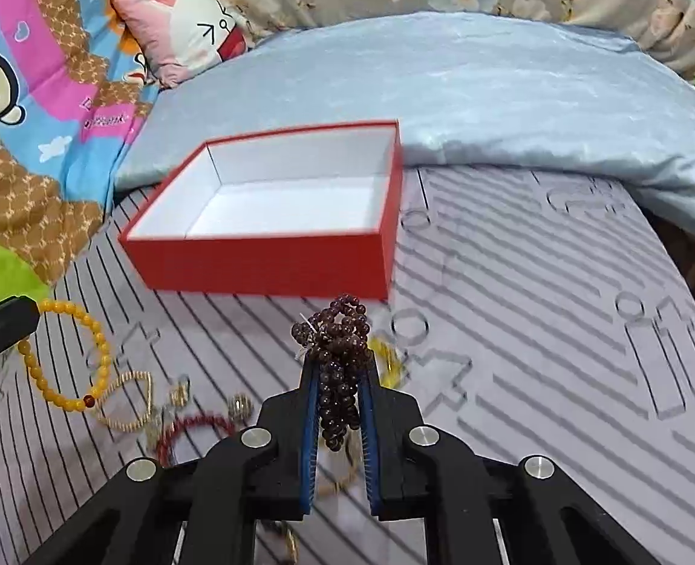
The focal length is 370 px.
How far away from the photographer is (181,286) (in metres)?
0.307

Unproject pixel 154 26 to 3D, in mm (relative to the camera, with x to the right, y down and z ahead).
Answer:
(-486, -644, 692)

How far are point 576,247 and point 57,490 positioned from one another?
1.526ft

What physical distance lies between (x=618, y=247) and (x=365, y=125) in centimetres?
27.3

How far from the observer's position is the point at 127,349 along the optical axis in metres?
0.276

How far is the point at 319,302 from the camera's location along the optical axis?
11.10 inches

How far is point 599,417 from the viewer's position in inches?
7.10

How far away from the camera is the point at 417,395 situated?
0.220 m

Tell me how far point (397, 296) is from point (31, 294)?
448 millimetres

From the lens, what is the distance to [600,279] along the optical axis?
0.825ft

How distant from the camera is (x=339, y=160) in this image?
39.0 cm

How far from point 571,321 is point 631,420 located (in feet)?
0.281

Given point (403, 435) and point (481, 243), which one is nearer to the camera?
point (403, 435)

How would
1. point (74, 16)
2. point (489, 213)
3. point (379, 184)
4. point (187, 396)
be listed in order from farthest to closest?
point (74, 16) > point (379, 184) > point (489, 213) > point (187, 396)

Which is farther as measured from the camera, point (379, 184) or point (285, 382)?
point (379, 184)

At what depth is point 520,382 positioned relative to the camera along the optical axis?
21.1cm

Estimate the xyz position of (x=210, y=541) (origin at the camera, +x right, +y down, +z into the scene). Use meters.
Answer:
(-0.022, 0.043, 0.048)
